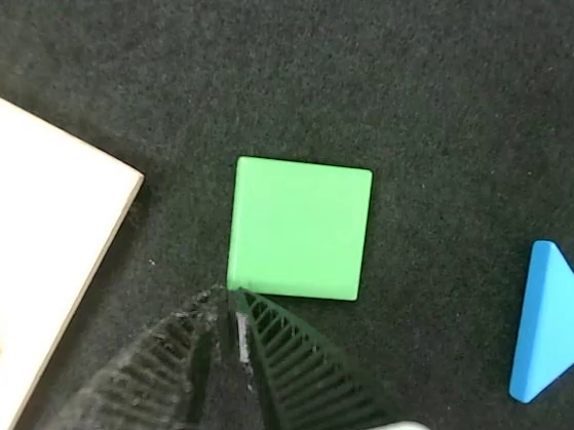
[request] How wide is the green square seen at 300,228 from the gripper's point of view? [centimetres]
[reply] 3.7 cm
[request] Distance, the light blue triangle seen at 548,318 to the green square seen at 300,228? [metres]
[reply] 0.078 m
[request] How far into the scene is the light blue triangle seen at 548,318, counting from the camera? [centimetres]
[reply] 13.6 cm
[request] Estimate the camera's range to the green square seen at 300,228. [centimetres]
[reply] 12.5 cm
